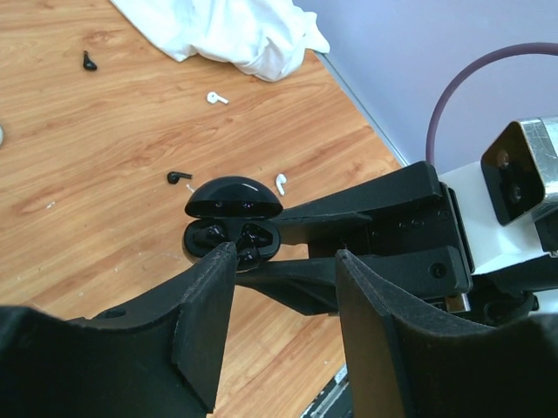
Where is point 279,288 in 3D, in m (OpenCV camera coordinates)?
(-0.003, 0.044, 0.197)

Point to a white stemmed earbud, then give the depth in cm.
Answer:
[281,184], 50.1 cm

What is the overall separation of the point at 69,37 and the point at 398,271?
512 mm

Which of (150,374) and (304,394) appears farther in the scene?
(304,394)

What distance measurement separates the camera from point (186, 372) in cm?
8.0

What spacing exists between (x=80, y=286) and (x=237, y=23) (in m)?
0.408

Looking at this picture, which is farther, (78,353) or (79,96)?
(79,96)

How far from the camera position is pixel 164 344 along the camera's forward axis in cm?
6.6

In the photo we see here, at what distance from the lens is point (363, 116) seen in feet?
2.143

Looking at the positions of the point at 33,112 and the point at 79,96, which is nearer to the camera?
the point at 33,112

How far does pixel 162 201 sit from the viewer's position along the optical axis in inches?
16.42

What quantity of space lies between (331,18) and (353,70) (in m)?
0.116

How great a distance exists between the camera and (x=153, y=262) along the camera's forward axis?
38.4 centimetres

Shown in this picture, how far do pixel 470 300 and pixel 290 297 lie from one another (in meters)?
0.164

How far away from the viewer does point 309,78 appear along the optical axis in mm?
628

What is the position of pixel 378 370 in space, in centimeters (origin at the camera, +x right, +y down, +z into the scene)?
(2.1, 3.6, 7.6)

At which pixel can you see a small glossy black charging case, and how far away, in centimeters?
[234,198], 15.9 centimeters

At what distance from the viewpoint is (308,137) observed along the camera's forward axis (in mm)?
568

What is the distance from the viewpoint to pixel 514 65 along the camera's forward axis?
52.8 centimetres

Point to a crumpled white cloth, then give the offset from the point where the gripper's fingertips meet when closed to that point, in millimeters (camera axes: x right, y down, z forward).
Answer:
(226,30), offset (-84, -284, 345)
